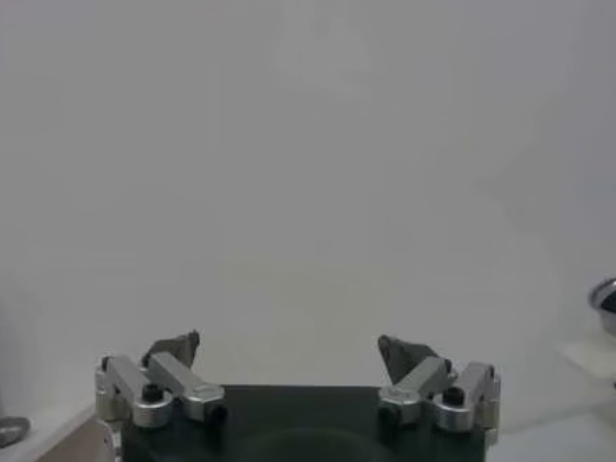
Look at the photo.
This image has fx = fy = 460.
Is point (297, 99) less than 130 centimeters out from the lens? Yep
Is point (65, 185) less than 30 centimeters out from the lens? Nope
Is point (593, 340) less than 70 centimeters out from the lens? Yep
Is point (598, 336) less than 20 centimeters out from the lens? Nope
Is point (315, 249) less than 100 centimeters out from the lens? Yep
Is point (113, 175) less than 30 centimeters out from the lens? Nope
